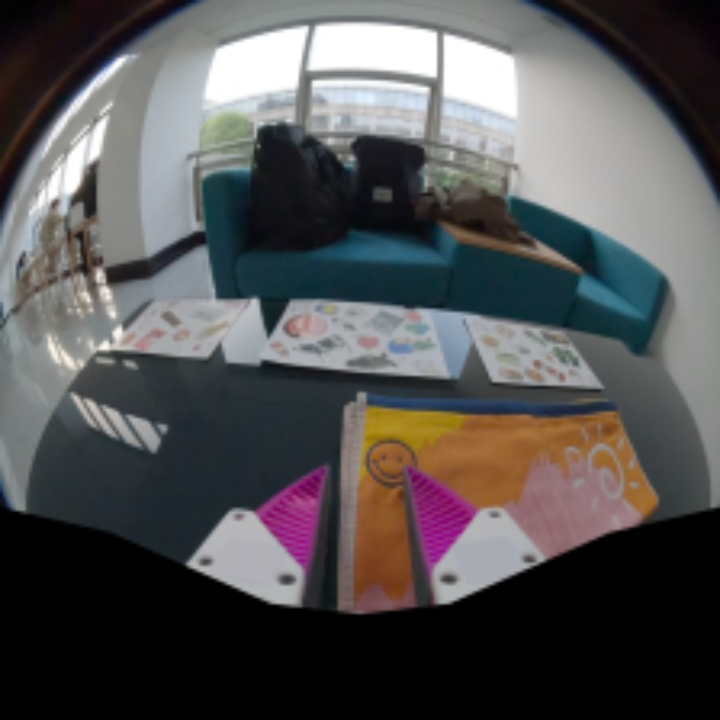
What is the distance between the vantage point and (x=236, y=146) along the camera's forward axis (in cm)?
194.7

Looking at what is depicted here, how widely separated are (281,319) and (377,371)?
0.158 m

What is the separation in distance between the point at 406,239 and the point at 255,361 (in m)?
0.779

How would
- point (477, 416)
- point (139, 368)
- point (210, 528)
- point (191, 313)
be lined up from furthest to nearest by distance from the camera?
point (191, 313) → point (139, 368) → point (477, 416) → point (210, 528)

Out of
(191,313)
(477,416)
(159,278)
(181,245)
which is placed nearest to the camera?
(477,416)

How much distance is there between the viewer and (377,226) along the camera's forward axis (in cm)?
100.3

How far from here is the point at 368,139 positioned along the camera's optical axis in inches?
34.82

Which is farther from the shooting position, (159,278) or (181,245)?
(181,245)

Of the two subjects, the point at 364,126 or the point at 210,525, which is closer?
the point at 210,525

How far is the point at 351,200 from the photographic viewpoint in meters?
0.928

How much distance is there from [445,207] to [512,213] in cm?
66.2

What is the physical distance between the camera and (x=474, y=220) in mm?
715

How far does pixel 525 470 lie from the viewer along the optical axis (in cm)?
19.1

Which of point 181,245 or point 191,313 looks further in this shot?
point 181,245

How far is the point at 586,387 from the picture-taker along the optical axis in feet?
0.961

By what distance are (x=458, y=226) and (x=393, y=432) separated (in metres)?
0.752

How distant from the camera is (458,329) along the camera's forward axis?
37.7 cm

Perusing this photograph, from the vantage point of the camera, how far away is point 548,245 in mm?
1141

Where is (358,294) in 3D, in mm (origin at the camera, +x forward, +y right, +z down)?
(728, -6, -171)

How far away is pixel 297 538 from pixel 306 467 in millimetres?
121

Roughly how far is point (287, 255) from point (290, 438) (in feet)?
1.953

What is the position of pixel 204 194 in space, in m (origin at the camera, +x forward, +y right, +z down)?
(0.574, -0.425, -0.447)

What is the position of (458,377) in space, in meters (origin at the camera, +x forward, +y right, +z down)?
(0.297, 0.107, 0.020)
